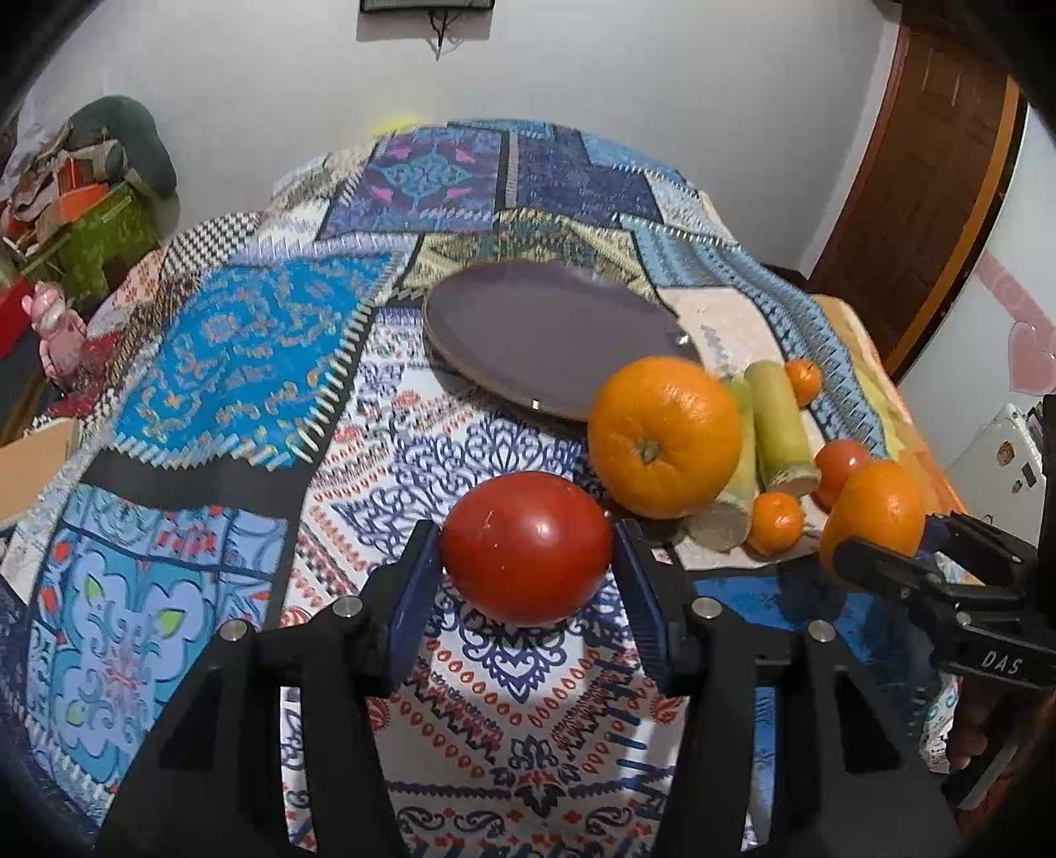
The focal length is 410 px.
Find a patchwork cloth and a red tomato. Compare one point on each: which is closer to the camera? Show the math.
Patchwork cloth: pixel (218, 356), depth ≈ 21.6 cm
Red tomato: pixel (526, 546), depth ≈ 9.8 cm
Compare the depths: 9.8 < 21.6
Closer: red tomato
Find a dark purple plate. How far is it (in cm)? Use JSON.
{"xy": [547, 333], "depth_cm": 28.0}
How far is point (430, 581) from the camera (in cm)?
9.8
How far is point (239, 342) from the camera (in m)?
0.23
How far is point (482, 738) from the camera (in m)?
0.10
